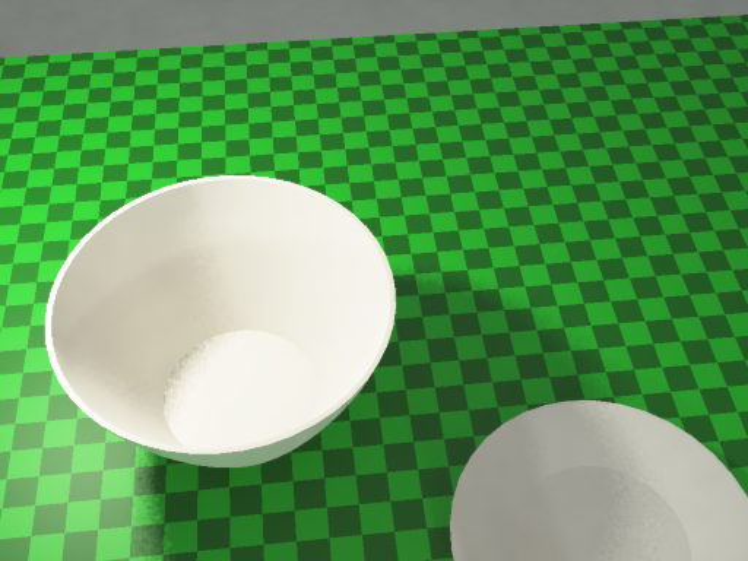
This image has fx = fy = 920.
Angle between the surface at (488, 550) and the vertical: 69 deg
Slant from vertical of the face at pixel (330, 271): 24 deg
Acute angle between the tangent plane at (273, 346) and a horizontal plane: 0 deg
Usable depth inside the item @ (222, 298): 5 inches
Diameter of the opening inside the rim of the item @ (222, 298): 8 inches
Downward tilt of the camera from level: 51 deg
